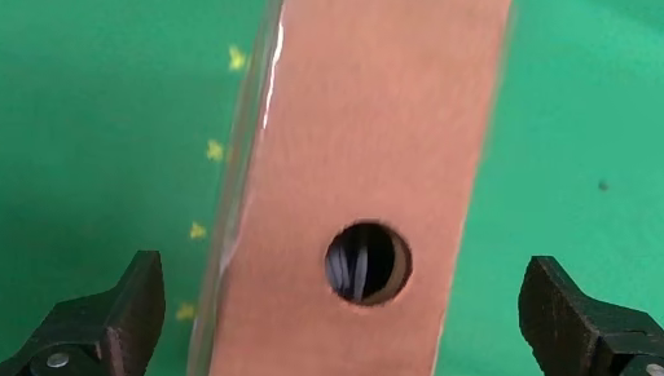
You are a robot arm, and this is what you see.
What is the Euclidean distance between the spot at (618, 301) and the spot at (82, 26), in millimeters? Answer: approx 412 mm
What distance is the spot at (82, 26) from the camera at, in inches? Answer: 14.4 in from the camera.
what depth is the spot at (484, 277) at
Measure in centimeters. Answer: Looks like 39.6 cm.
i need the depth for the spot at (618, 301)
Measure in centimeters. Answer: It's about 40.6 cm away.
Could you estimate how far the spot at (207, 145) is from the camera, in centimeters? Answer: 37.3 cm from the camera.
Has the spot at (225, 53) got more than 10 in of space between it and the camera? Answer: yes
